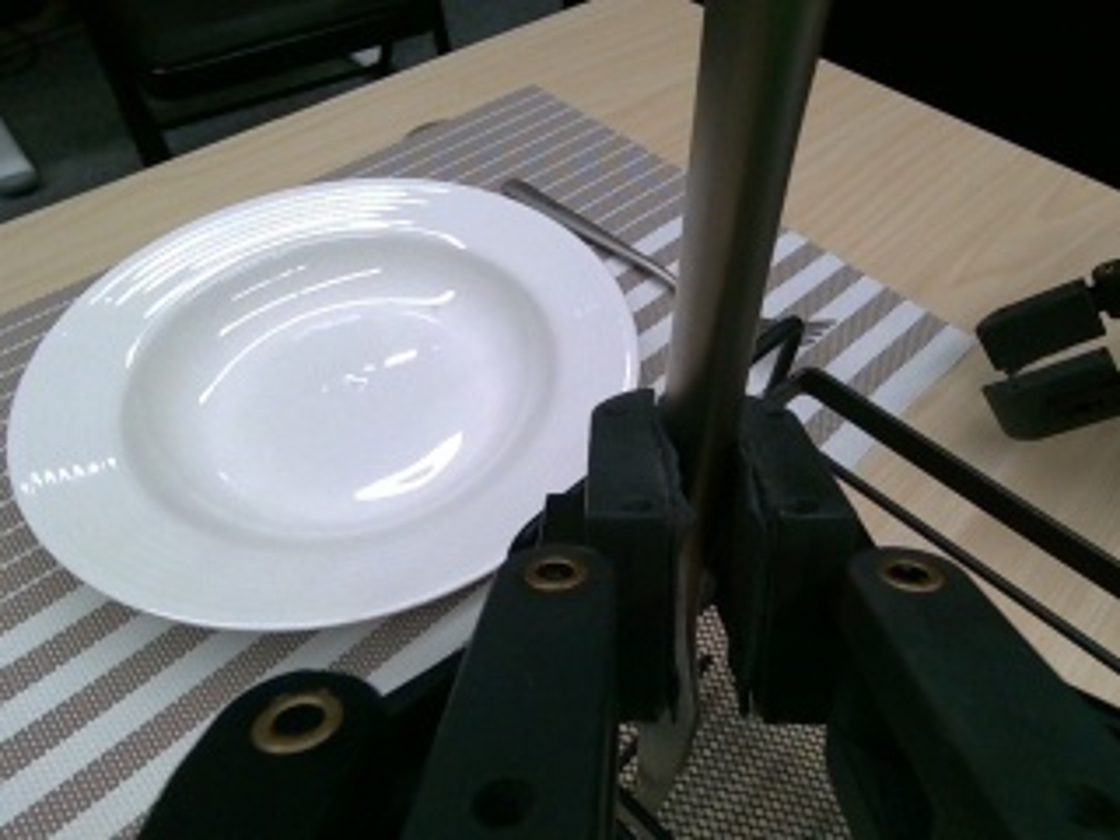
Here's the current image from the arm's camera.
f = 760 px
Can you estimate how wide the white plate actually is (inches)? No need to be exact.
8
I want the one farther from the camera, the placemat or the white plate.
white plate
